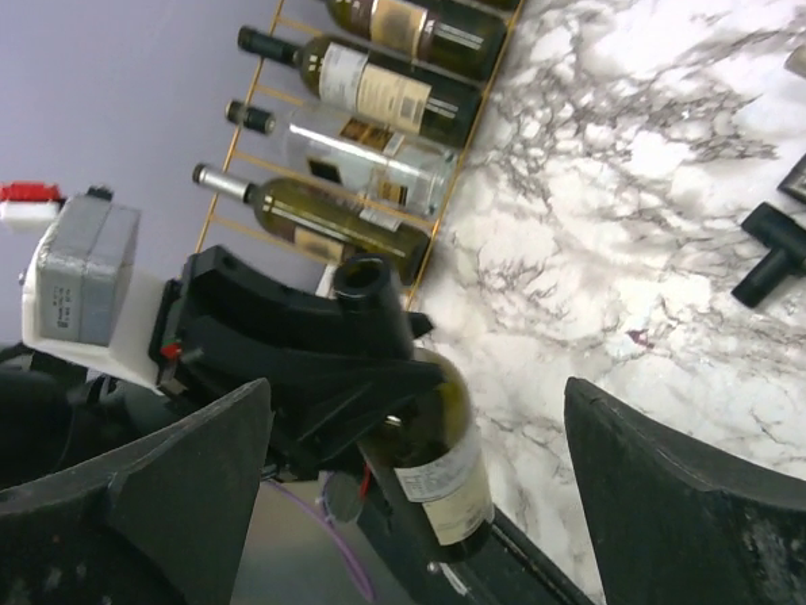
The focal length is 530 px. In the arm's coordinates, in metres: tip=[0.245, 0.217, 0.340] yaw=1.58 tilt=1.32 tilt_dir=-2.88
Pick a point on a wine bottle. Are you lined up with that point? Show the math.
Wine bottle: pixel (425, 459)
Spot straight below the gripper: (760, 458)
Error right in the image ~ -0.115 m
Error up in the image ~ -0.004 m
Image right, in the arm's axes = (cos(yaw), sin(yaw)) = (cos(1.58), sin(1.58)) = (-0.009, 1.000)
Image up, in the arm's axes = (-sin(yaw), cos(yaw)) = (-1.000, -0.009)
Move = error right * image right + error up * image up = -0.115 * (-0.009, 1.000) + (-0.004) * (-1.000, -0.009) = (0.005, -0.115) m
New position = tip + move = (0.245, 0.217) + (0.005, -0.115) = (0.250, 0.102) m
Length of the move = sqrt(0.005**2 + (-0.115)**2) = 0.115 m
Lined up (within 0.02 m)? 0.115 >= 0.02, so no
